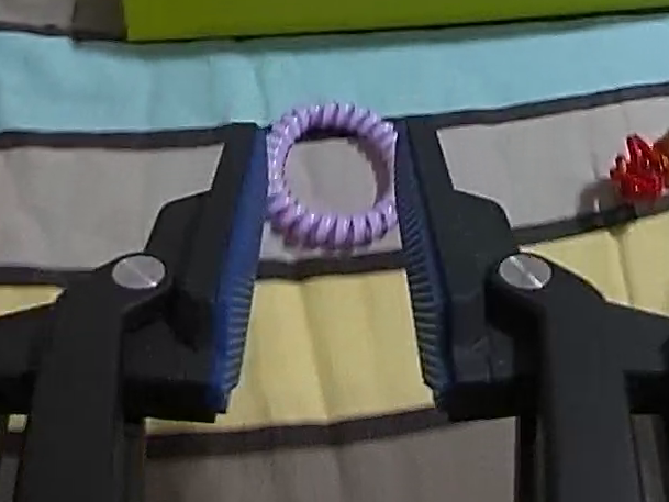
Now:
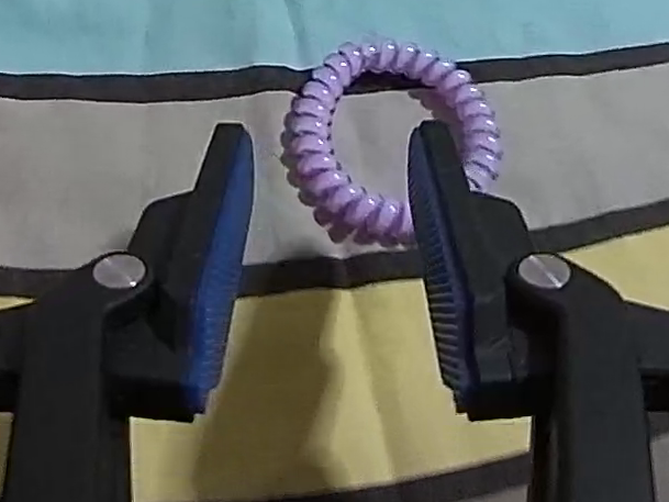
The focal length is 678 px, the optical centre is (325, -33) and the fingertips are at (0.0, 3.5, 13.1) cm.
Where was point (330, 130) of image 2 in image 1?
[284, 168]
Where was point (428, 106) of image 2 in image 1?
[362, 150]
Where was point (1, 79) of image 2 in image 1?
[37, 135]
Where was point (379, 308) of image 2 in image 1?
[318, 296]
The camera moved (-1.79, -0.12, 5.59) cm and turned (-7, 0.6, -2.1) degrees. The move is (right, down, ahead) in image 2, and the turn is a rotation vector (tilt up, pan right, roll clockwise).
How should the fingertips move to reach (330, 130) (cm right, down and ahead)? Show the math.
Match in image 1: (284, 168)
Lens distortion: small
With the camera's turn undone = (284, 168) rotated by (7, -0.6, 2.1) degrees = (272, 79)
Shift in x = 272 - 330 = -58 px
Pixels from centre = 272 - 325 = -53 px
Depth = (focal length · move right - pixels from centre · move ahead) / shift = (678 · (-1.79) - (-53) · 5.59) / (-58) = (-1213.62 - (-296.27)) / (-58) = -917.35 / (-58) = 15.8 cm
Right of the camera = (x - centre x) · depth / focal length = (330 - 325) · 15.8 / 678 = 0.1 cm
Down from the camera = (y - centre y) · depth / focal length = (130 - (-33)) · 15.8 / 678 = 3.8 cm
From the fingertips = (right, down, depth) - fingertips = (0.1, 3.8, 15.8) - (0.0, 3.5, 13.1) = (0.1, 0.3, 2.7) cm
Is that point where the fingertips would close? no
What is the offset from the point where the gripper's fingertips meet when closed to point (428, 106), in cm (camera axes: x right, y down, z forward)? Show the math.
Match in image 1: (362, 150)
Lens distortion: small
With the camera's turn undone = (362, 150) rotated by (7, -0.6, 2.1) degrees = (349, 65)
Shift in x = 349 - 428 = -79 px
Pixels from centre = 349 - 325 = 24 px
Depth = (focal length · move right - pixels from centre · move ahead) / shift = (678 · (-1.79) - 24 · 5.59) / (-79) = (-1213.62 - 134.16) / (-79) = -1347.78 / (-79) = 17.1 cm
Right of the camera ≈ 2.7 cm
Down from the camera ≈ 3.6 cm
From the fingertips = (right, down, depth) - fingertips = (2.7, 3.6, 17.1) - (0.0, 3.5, 13.1) = (2.7, 0.1, 4.0) cm
Is that point where the fingertips would close? no
